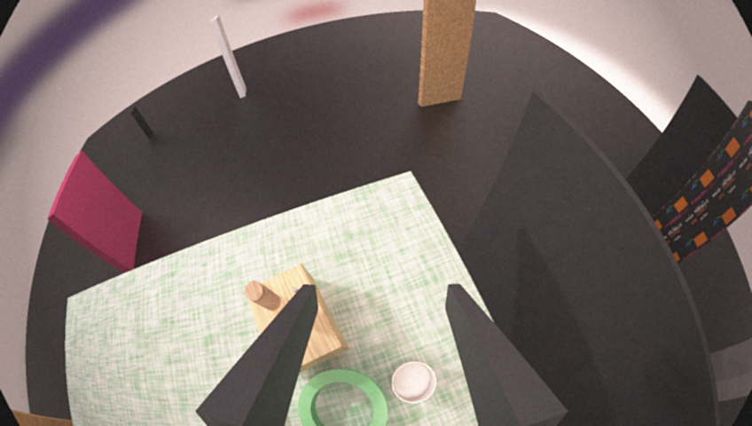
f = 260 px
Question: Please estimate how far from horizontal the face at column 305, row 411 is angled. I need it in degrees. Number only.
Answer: 1

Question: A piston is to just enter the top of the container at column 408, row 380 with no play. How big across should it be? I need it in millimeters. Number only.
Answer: 48

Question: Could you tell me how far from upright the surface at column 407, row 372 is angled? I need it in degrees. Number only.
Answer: 90

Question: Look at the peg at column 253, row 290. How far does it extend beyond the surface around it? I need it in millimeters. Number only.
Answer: 51

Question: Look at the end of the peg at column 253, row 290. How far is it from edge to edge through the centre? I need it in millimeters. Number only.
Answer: 22

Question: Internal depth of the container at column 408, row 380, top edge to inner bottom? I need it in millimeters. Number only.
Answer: 26

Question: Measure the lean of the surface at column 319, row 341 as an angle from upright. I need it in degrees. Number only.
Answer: 90

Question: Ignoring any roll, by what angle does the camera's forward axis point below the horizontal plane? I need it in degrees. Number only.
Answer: 58

